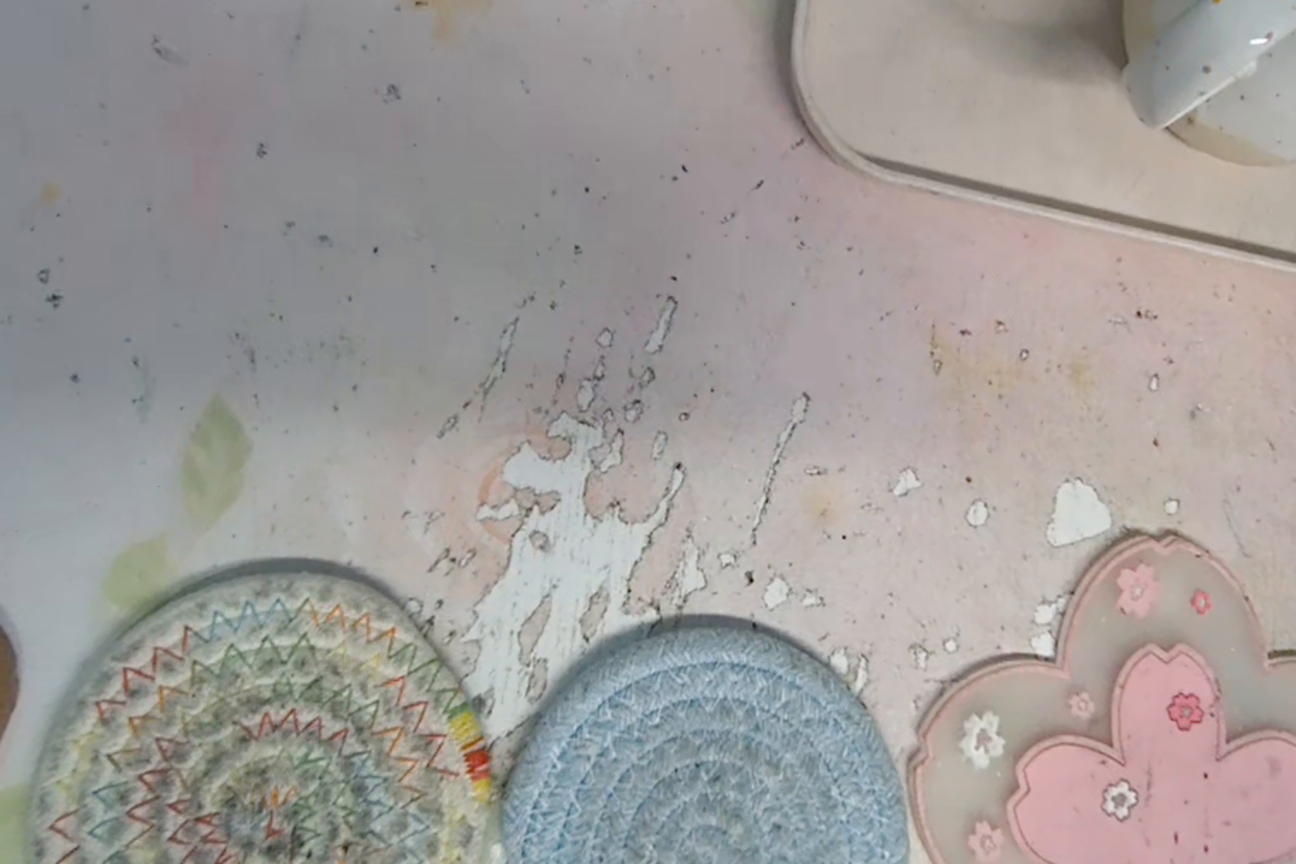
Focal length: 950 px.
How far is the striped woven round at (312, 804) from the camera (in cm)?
22.1
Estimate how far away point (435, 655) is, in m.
0.24
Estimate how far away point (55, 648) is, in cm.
22.9
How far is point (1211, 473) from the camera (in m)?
0.29
